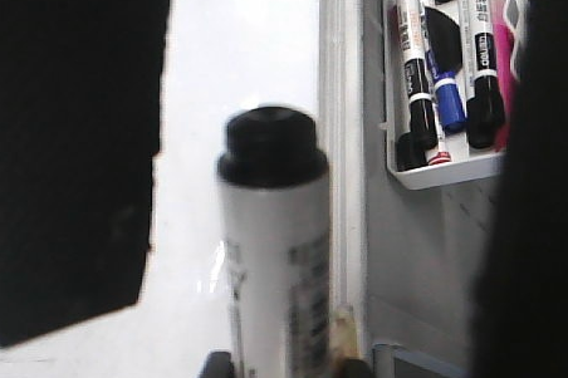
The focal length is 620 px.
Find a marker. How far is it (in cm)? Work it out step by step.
Location: (270, 266)
Endpoints: (232, 330), (330, 329)
Apparent span = √((330 − 232)² + (330 − 329)²) = 98 px
Physical span ≈ 1.5 cm
Depth = focal length × physical span / apparent span = 620 × 1.5 / 98 = 9.5 cm
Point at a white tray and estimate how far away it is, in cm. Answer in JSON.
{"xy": [446, 171], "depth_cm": 40.3}
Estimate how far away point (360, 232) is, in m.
0.24
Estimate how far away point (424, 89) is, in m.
0.44
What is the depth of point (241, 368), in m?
0.10
